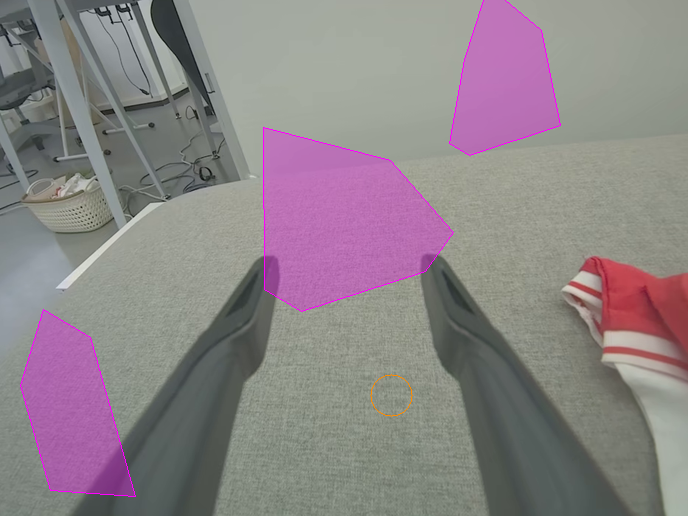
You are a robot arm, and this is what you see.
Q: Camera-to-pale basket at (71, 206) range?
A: Roughly 49.1 inches from the viewpoint.
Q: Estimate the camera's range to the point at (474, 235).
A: Close to 11.5 inches.
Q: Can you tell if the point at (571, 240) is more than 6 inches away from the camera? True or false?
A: true
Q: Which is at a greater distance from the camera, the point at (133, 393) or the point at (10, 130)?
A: The point at (10, 130) is the farther one.
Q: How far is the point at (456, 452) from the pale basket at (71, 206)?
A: Around 59.5 inches.
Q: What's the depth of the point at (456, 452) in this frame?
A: Roughly 7.0 inches from the viewpoint.
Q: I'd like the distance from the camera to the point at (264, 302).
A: About 3.6 inches.
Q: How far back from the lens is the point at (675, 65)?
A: The camera is 20.1 inches from the point at (675, 65).
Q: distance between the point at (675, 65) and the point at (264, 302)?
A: Estimated: 28.6 inches.
